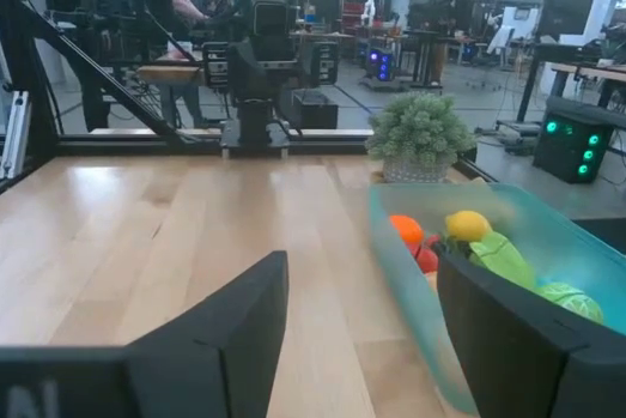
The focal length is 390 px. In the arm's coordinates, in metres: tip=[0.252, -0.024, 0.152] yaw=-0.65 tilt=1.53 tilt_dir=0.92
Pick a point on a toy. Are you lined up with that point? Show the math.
Toy: pixel (468, 226)
Going straight down, the gripper lands: below the image
Error right in the image ≈ 0.160 m
Error up in the image ≈ 0.306 m
Image right, in the arm's axes = (cos(yaw), sin(yaw)) = (cos(-0.65), sin(-0.65)) = (0.796, -0.605)
Image up, in the arm's axes = (-sin(yaw), cos(yaw)) = (0.605, 0.796)
Move = error right × image right + error up × image up = 0.160 × (0.796, -0.605) + 0.306 × (0.605, 0.796) = (0.312, 0.147) m
New position = tip + move = (0.252, -0.024) + (0.312, 0.147) = (0.564, 0.123) m
Length of the move = √(0.312² + 0.147²) = 0.345 m
Lined up (within 0.02 m)? 0.345 ≥ 0.02, so no
